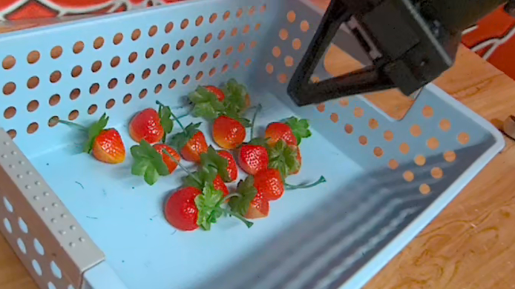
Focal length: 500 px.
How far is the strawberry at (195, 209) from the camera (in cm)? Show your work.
Real span ~ 3.5 cm
Edge pixels: (166, 202), (218, 216)
Span in pixels = sqrt((218 - 166)**2 + (216 - 202)**2) = 54 px
Distance from the camera = focal length * real span / span in pixels = 500 * 3.5 / 54 = 32.4 cm
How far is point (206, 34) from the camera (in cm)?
38.4
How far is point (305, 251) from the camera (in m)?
0.33
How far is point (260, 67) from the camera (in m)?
0.45
